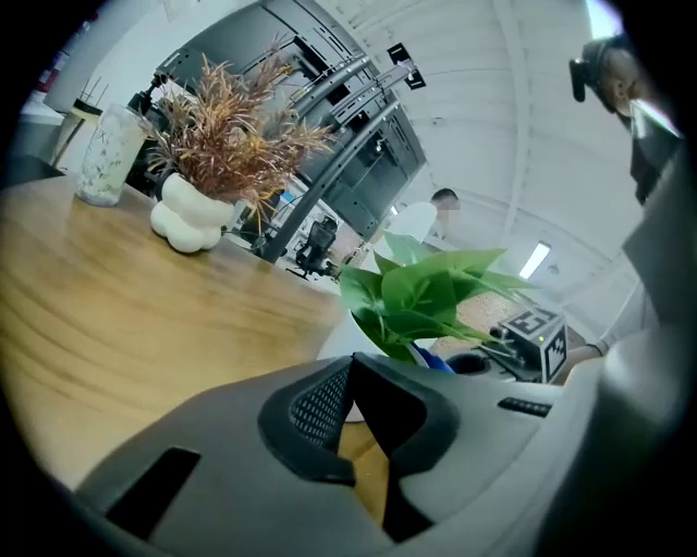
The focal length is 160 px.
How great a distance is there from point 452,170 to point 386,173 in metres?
2.182

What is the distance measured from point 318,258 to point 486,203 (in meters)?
2.773

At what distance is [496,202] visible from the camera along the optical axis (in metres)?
1.864

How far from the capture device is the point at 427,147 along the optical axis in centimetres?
194.9

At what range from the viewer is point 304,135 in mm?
159

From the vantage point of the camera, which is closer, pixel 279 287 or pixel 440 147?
pixel 279 287

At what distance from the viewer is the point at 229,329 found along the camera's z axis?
13.3 centimetres

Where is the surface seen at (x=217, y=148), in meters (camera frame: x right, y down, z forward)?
(-0.137, -0.134, 0.117)

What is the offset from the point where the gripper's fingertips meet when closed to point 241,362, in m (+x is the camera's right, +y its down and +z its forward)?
(-0.097, 0.017, 0.003)

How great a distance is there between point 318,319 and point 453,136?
261.5 centimetres

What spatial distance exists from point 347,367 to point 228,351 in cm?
10.1

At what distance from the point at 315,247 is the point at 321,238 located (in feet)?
0.522

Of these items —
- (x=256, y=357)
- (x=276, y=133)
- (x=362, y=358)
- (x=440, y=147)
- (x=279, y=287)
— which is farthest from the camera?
(x=440, y=147)

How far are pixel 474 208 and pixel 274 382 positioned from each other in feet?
11.039

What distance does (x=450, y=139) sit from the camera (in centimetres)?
157.8

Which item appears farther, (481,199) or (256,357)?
(481,199)

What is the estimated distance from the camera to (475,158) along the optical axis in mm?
1552

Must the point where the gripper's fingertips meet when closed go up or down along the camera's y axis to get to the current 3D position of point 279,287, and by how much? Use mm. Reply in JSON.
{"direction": "up", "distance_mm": 34}

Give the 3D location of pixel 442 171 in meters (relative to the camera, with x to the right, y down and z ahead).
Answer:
(1.484, -1.691, 2.164)

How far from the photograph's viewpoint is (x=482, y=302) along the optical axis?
284.2 centimetres

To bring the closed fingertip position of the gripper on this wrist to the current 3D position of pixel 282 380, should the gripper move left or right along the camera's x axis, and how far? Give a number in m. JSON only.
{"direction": "left", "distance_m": 0.040}

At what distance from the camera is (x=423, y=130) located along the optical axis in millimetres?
1715

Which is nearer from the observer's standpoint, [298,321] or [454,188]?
[298,321]

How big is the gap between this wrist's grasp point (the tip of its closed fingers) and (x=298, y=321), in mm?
150

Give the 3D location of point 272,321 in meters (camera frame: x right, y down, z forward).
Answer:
(-0.096, 0.056, 0.192)

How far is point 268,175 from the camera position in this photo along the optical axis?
0.193m

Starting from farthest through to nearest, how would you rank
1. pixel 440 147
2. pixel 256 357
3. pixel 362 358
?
1. pixel 440 147
2. pixel 256 357
3. pixel 362 358
